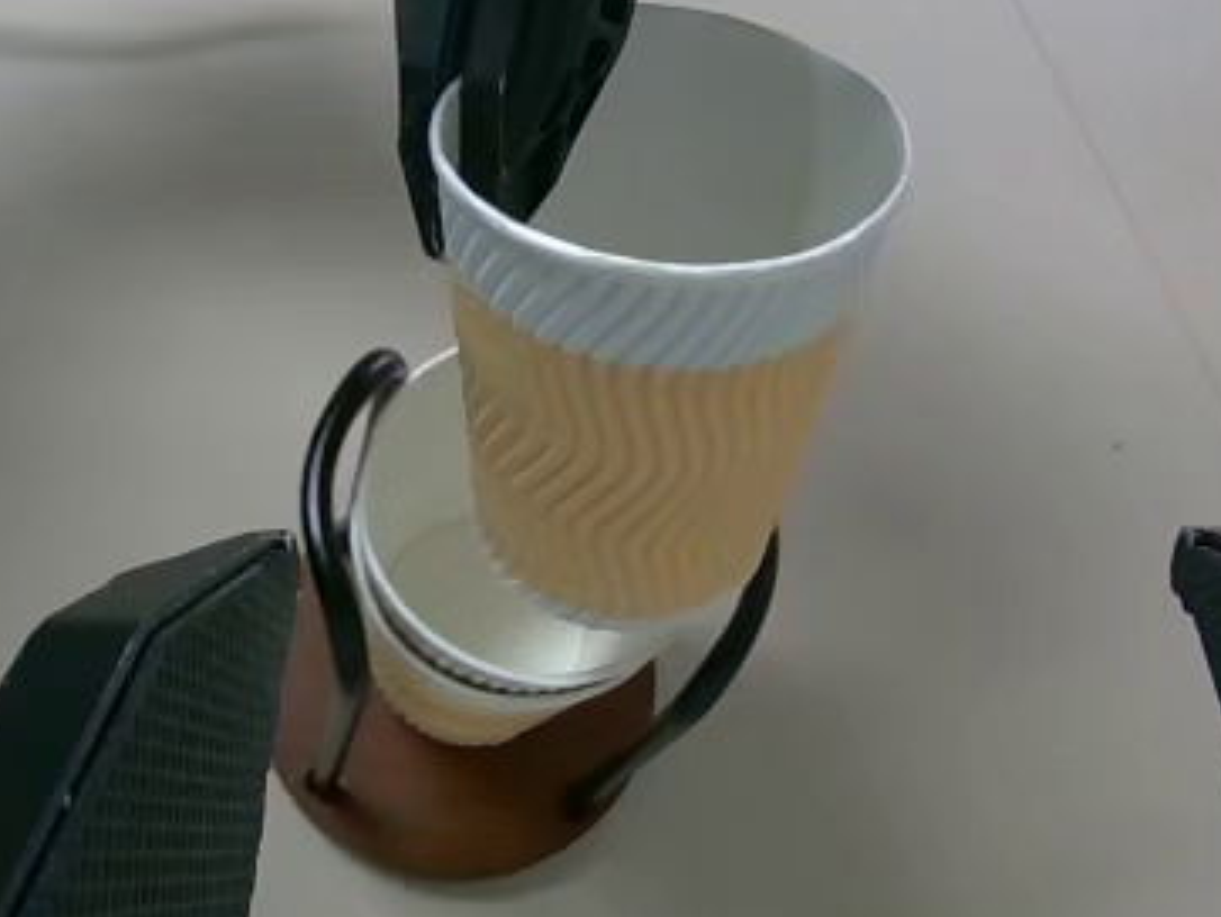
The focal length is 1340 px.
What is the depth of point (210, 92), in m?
0.41
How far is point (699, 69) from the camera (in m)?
0.22
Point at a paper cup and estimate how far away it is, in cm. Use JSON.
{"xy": [656, 325], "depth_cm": 18.0}
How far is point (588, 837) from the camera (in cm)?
34.0
